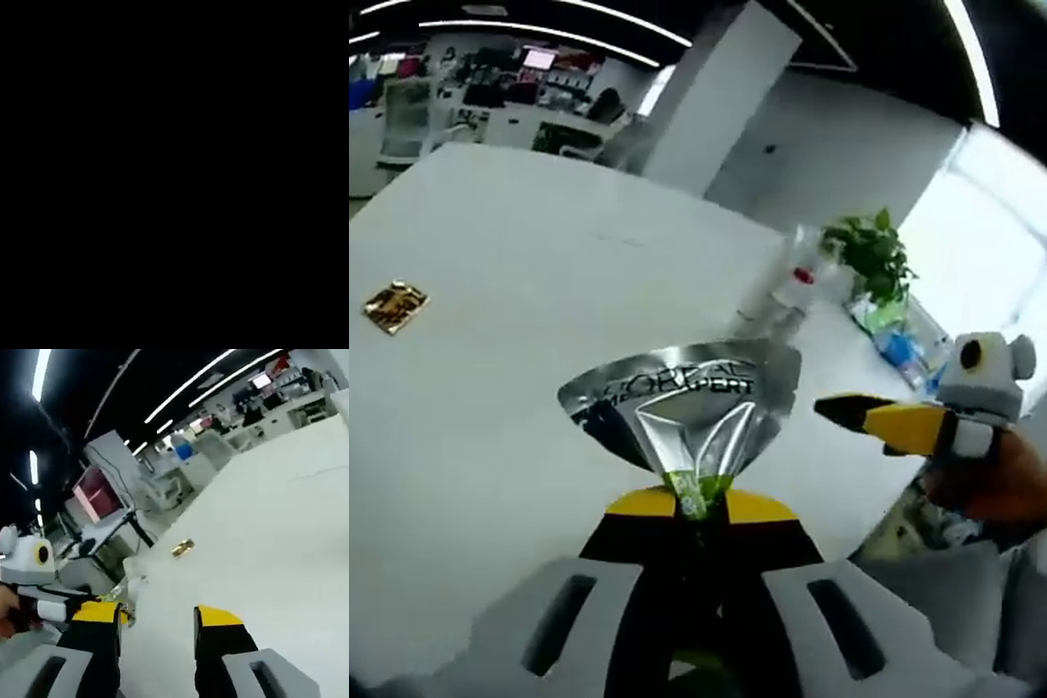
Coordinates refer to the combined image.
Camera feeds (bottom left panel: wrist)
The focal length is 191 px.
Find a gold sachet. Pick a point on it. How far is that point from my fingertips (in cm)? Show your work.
Where the fingertips would meet: pixel (170, 596), depth ≈ 12.8 cm
Gold sachet: pixel (180, 549), depth ≈ 49.1 cm
Ahead = object depth − fingertip depth = 49.1 − 12.8 = 36.3 cm
Right of the fingertips ≈ 5.7 cm
Down from the fingertips ≈ 2.6 cm
Total distance = √(ahead² + right² + down²) = √(36.3² + 5.7² + 2.6²) = 36.8 cm
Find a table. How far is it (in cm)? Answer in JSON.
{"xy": [287, 563], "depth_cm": 22.7}
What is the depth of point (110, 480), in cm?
71.1
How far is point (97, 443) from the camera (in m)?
4.362
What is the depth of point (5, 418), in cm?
165.5
